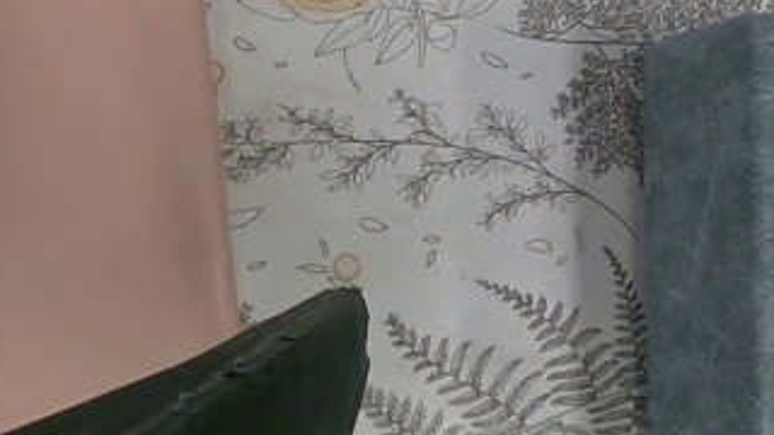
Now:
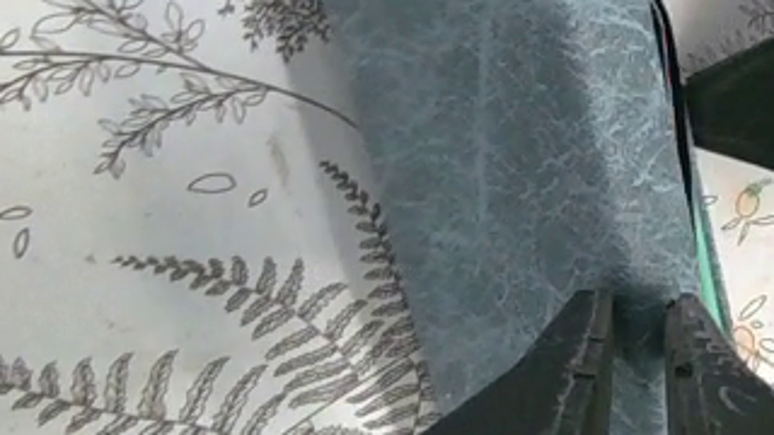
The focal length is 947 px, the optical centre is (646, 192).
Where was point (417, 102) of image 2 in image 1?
[683, 211]
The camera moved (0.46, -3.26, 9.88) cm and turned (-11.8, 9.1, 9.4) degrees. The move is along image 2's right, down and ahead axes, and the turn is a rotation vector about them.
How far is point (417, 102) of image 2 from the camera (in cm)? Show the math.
In image 1: (683, 211)
Lens distortion: small
With the camera's turn undone = (683, 211) rotated by (11.8, -9.1, -9.4) degrees = (518, 20)
Shift in x = 518 - 417 = 101 px
Pixels from centre = 518 - 646 = -128 px
Depth = (focal length * move right - pixels from centre * move ahead) / shift = (947 * 0.46 - (-128) * 9.88) / 101 = (435.62 - (-1264.64)) / 101 = 1700.26 / 101 = 16.8 cm
